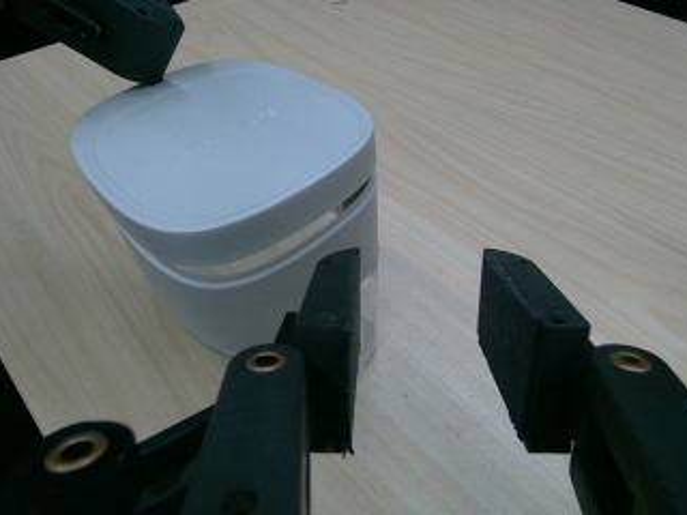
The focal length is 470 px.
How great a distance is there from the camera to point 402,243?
262 millimetres

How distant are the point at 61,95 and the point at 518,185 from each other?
13.58 inches

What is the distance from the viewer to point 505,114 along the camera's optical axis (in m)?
0.338

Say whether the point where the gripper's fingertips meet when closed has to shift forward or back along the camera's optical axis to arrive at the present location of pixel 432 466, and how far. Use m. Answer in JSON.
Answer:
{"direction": "forward", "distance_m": 0.075}

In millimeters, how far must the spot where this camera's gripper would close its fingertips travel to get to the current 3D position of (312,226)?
37

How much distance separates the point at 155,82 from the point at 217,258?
0.079 metres

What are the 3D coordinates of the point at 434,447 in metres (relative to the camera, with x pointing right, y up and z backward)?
(0.038, -0.079, -0.191)

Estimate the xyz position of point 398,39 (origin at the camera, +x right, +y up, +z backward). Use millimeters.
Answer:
(50, 196, -416)

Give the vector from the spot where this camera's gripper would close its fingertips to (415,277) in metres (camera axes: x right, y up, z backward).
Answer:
(0.021, -0.004, -0.135)

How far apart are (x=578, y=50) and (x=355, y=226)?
375 mm

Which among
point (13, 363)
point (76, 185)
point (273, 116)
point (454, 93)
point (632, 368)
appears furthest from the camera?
point (454, 93)

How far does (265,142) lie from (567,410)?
0.103 meters

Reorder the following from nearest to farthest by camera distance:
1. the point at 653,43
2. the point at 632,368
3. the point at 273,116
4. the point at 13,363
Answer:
the point at 632,368 < the point at 273,116 < the point at 13,363 < the point at 653,43

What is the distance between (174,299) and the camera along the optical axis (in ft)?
0.462

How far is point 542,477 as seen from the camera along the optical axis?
181 millimetres

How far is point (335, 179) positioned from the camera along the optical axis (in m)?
0.125

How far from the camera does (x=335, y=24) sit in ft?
1.440

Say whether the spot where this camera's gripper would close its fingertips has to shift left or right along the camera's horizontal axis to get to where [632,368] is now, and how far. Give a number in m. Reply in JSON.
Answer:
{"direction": "right", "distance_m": 0.024}

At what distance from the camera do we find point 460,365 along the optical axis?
0.700ft

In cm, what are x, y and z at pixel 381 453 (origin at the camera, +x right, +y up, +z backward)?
(1.6, -8.1, -19.1)

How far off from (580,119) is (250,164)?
0.295 meters

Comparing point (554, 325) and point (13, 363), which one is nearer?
point (554, 325)

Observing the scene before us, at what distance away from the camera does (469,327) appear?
226mm

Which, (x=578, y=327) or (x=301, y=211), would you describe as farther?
(x=301, y=211)

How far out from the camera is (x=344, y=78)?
37.6 cm

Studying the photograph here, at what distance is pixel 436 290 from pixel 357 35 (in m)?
0.288

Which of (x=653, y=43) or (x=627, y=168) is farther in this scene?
(x=653, y=43)
